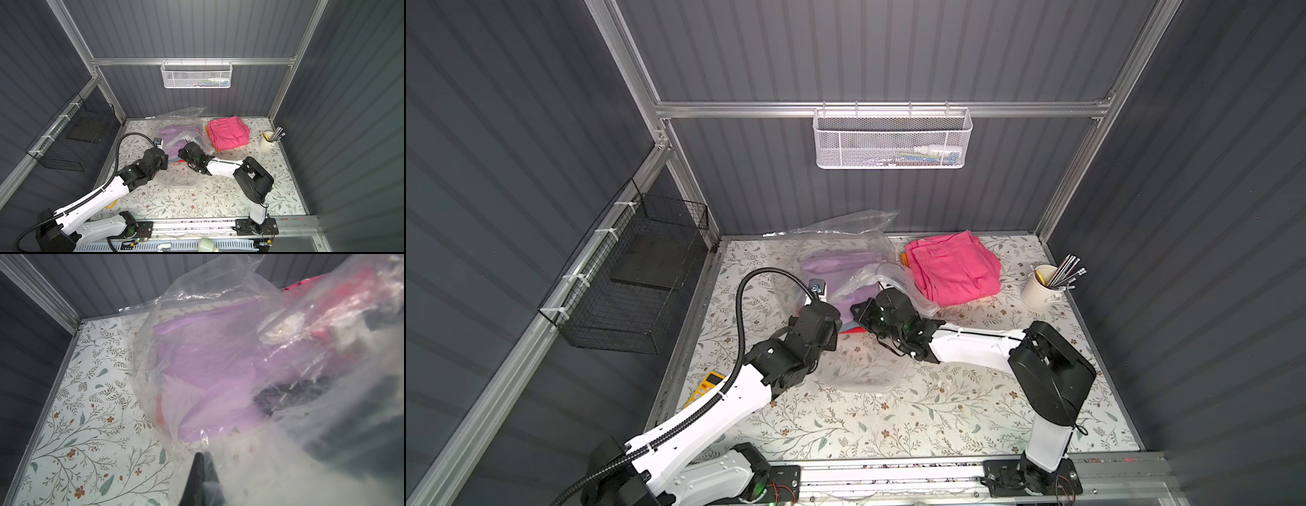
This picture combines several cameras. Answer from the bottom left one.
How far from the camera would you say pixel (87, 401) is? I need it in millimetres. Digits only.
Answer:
343
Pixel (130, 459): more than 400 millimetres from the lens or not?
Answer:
no
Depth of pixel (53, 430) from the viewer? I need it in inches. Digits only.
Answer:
12.5
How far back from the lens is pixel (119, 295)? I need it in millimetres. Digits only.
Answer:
469
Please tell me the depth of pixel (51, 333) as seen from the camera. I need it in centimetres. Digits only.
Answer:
44.7
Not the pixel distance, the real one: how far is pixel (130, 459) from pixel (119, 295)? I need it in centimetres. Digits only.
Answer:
47.2
